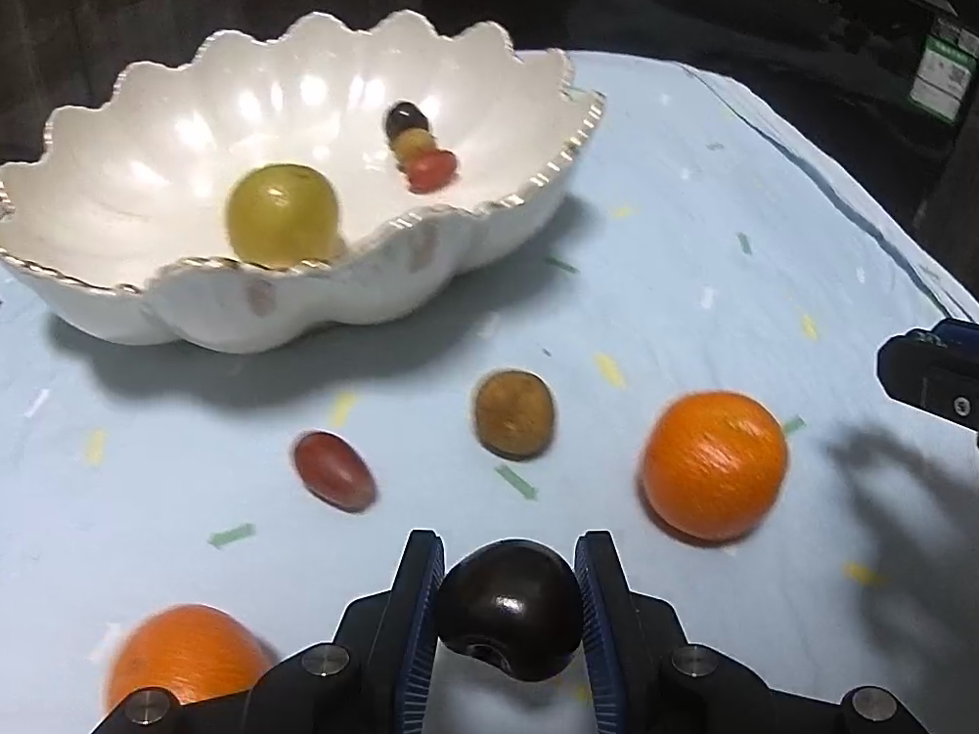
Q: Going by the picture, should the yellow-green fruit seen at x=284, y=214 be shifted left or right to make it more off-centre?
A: Left.
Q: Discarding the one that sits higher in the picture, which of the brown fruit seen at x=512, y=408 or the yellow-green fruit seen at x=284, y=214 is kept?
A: The brown fruit.
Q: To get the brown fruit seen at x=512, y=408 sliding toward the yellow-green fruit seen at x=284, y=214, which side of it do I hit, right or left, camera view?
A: Right.
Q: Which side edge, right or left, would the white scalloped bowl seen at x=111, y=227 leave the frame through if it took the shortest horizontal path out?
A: Left.
